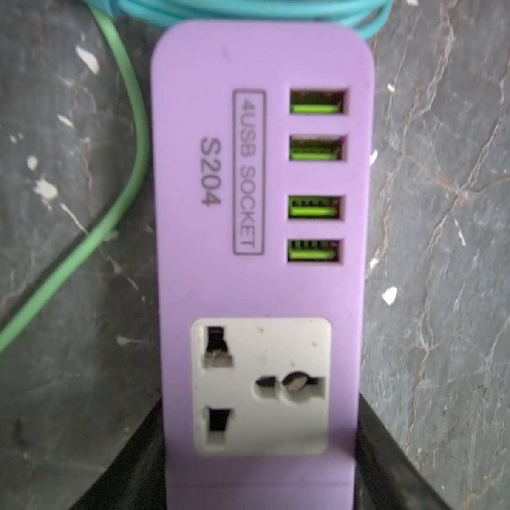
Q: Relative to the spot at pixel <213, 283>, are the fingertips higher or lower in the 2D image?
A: lower
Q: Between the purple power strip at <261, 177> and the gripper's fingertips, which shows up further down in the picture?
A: the gripper's fingertips
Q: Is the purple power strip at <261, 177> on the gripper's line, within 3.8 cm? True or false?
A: false
